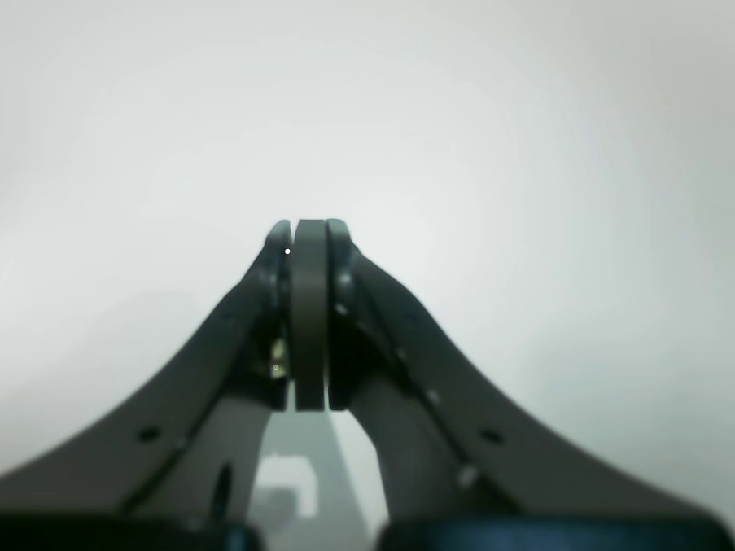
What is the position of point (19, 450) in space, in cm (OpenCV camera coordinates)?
(-13.2, 6.6, 16.1)

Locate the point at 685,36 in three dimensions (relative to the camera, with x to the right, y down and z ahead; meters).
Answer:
(0.155, -0.117, 0.224)

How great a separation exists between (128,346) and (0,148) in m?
0.107

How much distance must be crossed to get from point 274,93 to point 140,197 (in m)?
0.075

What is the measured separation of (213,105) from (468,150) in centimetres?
11.6

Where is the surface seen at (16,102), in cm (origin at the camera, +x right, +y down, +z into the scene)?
(-15.7, -7.7, 19.1)

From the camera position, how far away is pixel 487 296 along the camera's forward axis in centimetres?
18.8

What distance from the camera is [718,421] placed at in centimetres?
18.4

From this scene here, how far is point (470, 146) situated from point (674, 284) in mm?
104

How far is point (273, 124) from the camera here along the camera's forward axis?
19.7 centimetres

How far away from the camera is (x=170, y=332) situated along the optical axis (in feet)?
0.573

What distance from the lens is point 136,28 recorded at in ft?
0.664

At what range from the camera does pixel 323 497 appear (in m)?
0.169

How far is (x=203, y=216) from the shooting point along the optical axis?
0.186 m

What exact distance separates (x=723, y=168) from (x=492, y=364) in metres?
0.141

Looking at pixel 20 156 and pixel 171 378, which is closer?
pixel 171 378

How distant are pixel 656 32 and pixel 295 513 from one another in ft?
0.895

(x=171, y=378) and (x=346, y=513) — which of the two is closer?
(x=171, y=378)

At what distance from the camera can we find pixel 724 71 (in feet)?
0.724

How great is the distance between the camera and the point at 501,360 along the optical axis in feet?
0.598
